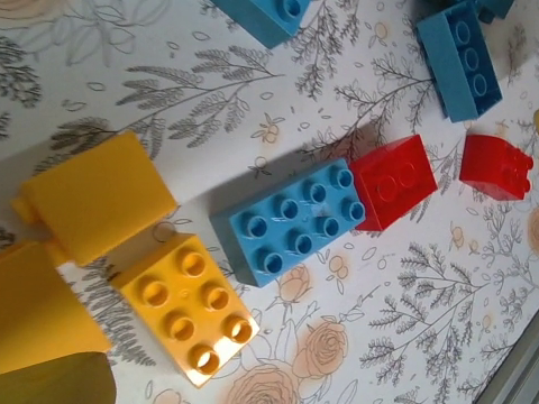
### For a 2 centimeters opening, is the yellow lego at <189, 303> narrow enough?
No.

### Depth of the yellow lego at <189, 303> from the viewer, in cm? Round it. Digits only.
16

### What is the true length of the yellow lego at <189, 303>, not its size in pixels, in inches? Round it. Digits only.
2

